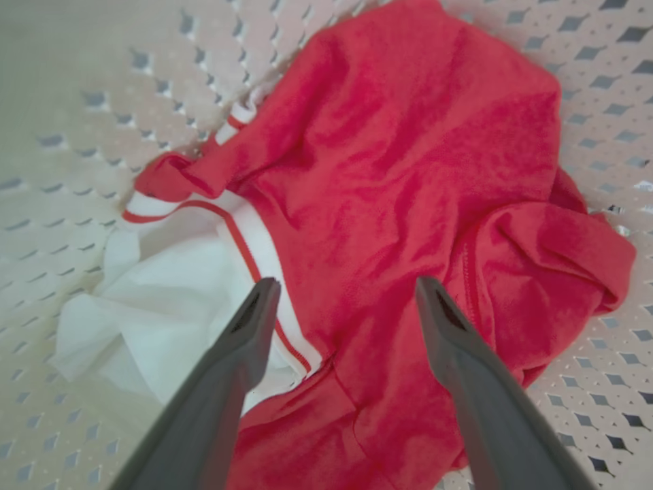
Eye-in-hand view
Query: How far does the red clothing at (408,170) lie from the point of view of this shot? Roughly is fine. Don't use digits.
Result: fifteen centimetres
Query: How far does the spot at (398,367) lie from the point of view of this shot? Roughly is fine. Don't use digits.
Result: seventeen centimetres
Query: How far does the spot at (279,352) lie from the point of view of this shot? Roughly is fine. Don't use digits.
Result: fifteen centimetres
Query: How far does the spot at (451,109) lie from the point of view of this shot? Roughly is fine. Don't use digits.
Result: fourteen centimetres
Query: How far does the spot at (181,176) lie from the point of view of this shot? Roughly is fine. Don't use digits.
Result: thirteen centimetres
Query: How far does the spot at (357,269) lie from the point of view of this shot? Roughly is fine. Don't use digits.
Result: sixteen centimetres
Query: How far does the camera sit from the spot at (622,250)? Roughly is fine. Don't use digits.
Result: fifteen centimetres
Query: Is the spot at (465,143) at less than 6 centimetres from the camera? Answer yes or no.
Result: no
